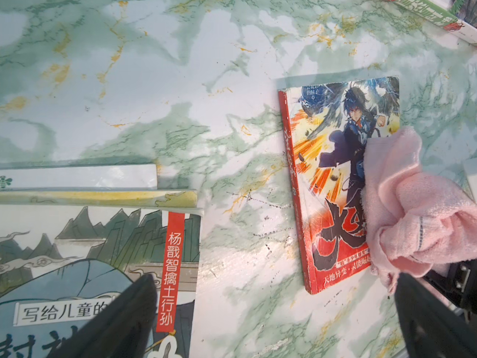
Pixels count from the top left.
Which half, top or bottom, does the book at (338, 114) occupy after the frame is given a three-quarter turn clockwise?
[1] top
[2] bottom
[1] top

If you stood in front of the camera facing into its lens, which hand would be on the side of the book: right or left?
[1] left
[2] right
[1] left

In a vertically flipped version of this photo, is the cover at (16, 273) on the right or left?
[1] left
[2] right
[1] left

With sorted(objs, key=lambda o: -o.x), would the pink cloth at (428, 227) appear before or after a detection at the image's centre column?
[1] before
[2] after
[1] before

